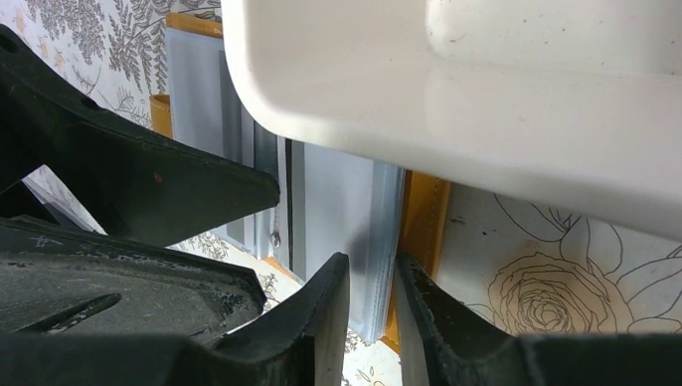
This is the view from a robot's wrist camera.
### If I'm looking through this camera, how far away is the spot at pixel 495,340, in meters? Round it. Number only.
0.07

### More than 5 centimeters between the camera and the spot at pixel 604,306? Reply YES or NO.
YES

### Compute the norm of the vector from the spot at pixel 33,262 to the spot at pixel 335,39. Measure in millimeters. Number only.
87

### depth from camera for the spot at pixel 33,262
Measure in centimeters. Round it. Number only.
11

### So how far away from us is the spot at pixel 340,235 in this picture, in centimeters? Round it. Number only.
15

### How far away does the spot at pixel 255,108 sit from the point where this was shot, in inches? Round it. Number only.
3

